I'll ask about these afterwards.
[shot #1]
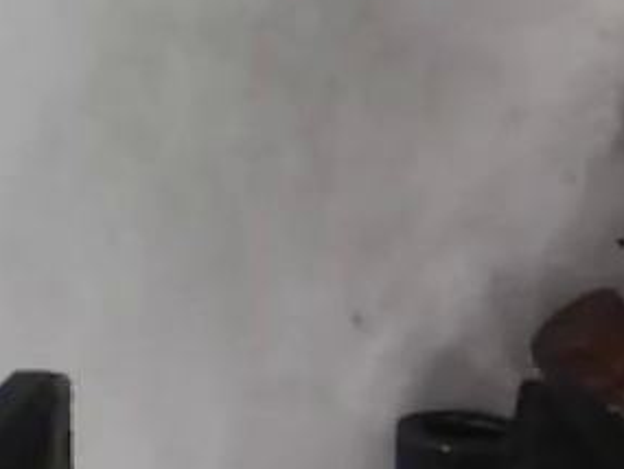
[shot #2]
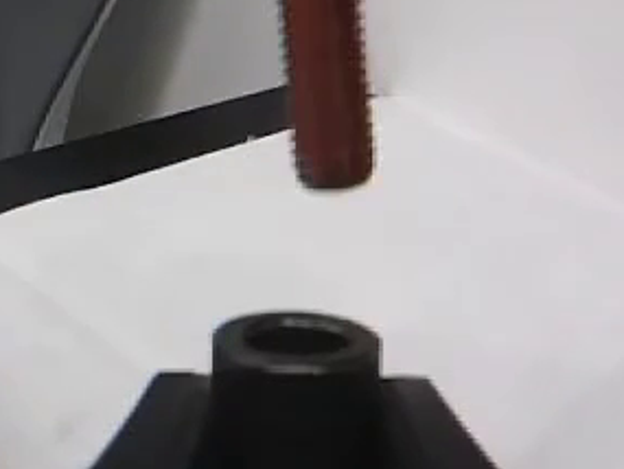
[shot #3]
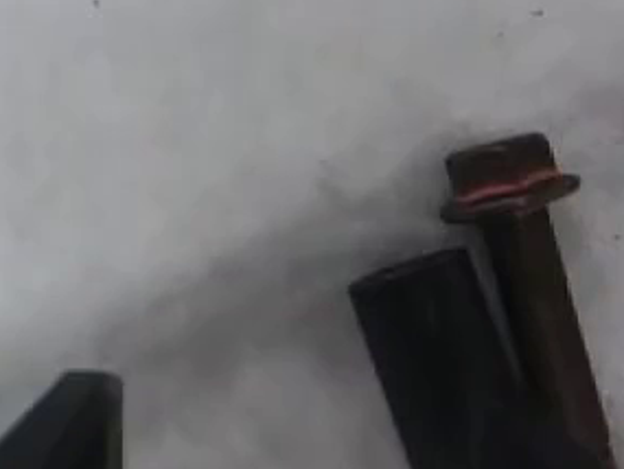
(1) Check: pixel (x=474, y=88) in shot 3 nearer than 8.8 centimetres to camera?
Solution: no
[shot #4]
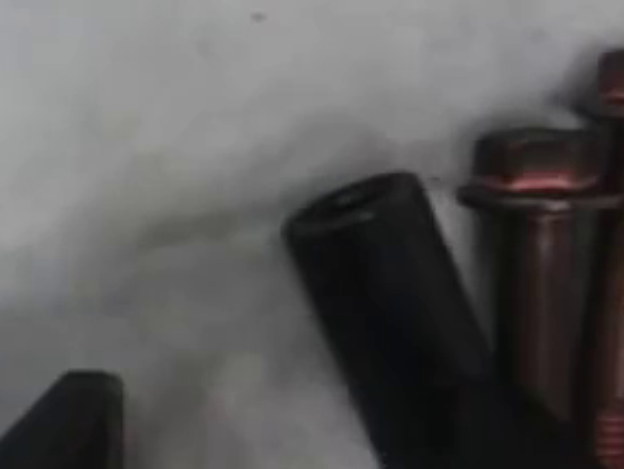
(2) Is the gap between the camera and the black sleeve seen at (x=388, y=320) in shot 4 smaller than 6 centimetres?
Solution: no
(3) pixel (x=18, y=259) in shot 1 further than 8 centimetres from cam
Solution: yes
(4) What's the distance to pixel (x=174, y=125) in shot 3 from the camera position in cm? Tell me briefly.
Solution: About 15.7 centimetres.
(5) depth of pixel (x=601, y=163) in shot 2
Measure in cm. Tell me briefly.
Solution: Around 75.4 centimetres.
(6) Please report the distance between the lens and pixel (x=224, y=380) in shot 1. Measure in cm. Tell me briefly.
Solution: I'd say 15.6 centimetres.
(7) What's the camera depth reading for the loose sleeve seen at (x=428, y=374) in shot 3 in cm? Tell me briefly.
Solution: It's roughly 15.0 centimetres from the lens.
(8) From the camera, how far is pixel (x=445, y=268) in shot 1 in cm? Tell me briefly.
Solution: Roughly 15.4 centimetres.
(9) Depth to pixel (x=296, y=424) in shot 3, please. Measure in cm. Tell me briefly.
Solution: The camera is 15.8 centimetres from pixel (x=296, y=424) in shot 3.
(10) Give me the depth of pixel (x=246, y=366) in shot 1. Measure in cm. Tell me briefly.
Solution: About 15.6 centimetres from the camera.
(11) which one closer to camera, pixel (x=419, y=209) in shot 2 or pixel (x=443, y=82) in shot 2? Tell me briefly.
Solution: Pixel (x=419, y=209) in shot 2 is in front.
